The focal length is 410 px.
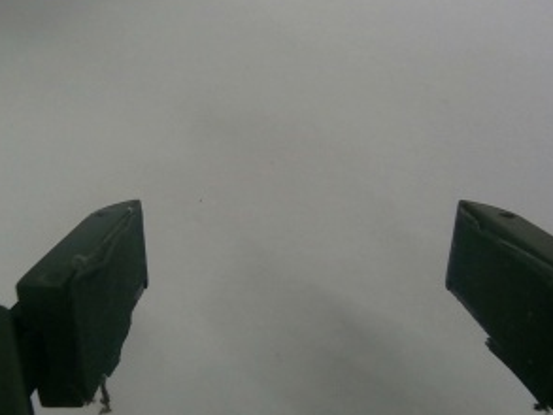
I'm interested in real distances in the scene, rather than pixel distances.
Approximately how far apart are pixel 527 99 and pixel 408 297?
0.130m

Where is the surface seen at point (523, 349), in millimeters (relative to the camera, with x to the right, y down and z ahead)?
(44, 25, 75)

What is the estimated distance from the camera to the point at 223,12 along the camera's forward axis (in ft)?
0.705

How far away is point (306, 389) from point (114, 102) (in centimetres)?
13.5

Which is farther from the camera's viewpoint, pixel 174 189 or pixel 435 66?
pixel 435 66

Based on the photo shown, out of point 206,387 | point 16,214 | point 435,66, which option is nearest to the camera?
point 206,387

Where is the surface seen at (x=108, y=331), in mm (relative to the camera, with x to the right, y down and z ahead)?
(-31, 23, 75)

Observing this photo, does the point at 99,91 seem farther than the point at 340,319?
Yes

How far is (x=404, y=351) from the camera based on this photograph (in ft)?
0.427

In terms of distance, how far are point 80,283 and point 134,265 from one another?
0.023 meters

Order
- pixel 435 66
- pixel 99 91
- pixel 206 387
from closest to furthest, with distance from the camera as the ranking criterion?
1. pixel 206 387
2. pixel 99 91
3. pixel 435 66

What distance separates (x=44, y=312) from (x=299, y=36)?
7.33 inches

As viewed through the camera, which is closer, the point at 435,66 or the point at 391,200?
the point at 391,200

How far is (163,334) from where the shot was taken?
124 mm

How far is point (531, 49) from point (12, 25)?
0.884ft

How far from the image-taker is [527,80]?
0.692 ft

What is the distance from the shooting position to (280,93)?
0.608ft

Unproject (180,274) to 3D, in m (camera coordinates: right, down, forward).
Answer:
(-0.032, 0.022, 0.135)

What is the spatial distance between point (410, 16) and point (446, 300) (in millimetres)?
167

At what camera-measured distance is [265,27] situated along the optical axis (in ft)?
0.693

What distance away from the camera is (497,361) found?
0.131 meters

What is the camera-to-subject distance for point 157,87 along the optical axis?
7.06 inches

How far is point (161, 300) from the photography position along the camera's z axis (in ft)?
0.426
